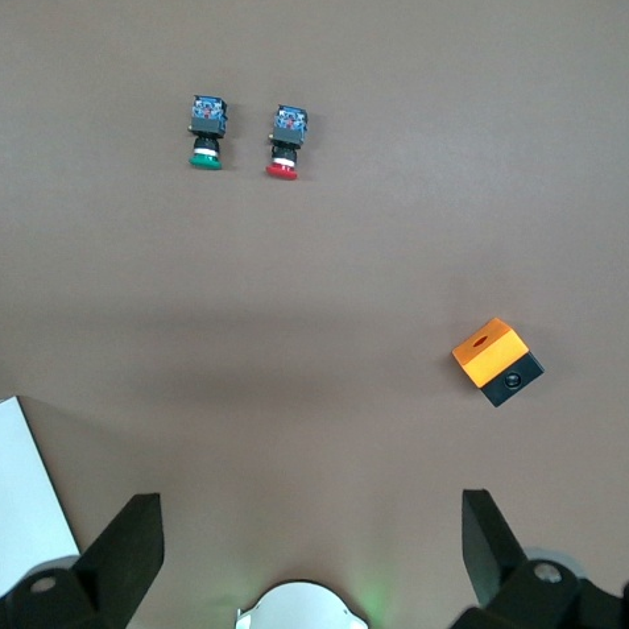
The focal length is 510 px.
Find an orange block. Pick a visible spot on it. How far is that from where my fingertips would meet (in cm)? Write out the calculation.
Where the fingertips would meet: at (312, 500), depth ≈ 16.4 cm
Orange block: at (493, 348), depth ≈ 58.1 cm
Forward = object depth - fingertip depth = 58.1 - 16.4 = 41.7 cm
Right of the fingertips ≈ 17.9 cm
Down from the fingertips ≈ -2.1 cm
Distance = sqrt(forward^2 + right^2 + down^2) = sqrt(41.7^2 + 17.9^2 + (-2.1)^2) = 45.4 cm
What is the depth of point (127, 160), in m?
0.632
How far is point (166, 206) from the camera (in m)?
0.641
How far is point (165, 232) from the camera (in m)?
0.647
